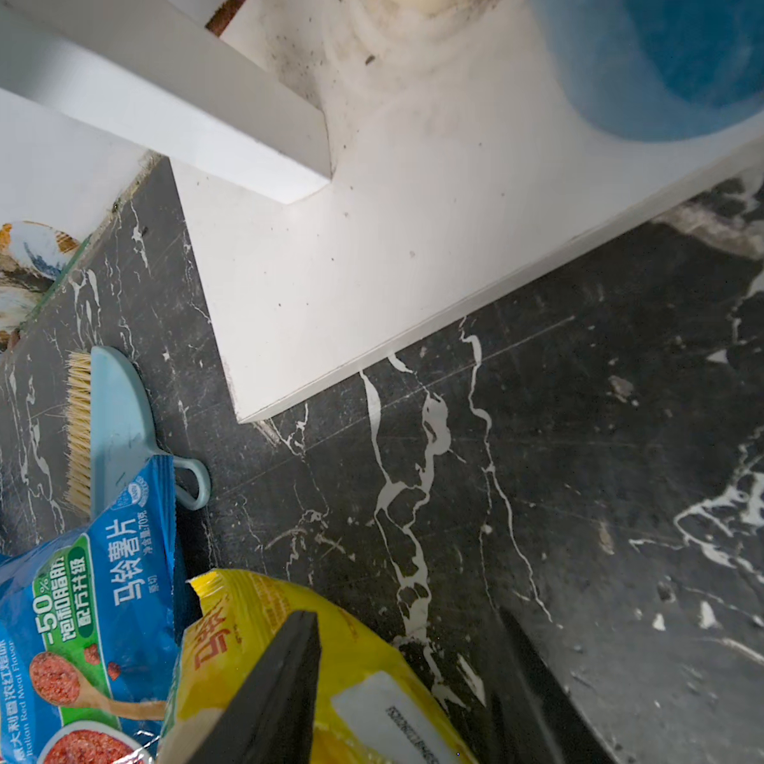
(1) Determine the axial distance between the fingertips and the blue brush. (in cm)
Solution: approx. 17.6 cm
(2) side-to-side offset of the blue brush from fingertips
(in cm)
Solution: 19.3 cm left
